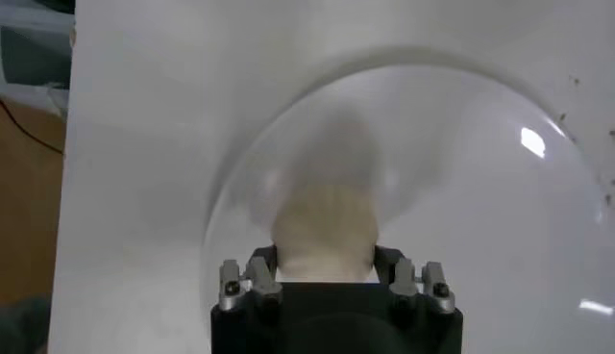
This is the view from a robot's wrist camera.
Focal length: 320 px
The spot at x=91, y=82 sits 9.3in from the camera.
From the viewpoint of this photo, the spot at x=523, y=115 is 9.3in away.
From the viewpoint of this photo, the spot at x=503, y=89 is 9.0in away.
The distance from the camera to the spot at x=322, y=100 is 8.8in.
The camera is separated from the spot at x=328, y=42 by 9.6in.
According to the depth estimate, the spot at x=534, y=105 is 9.3in from the camera.
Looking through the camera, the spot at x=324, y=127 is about 9.1in away.
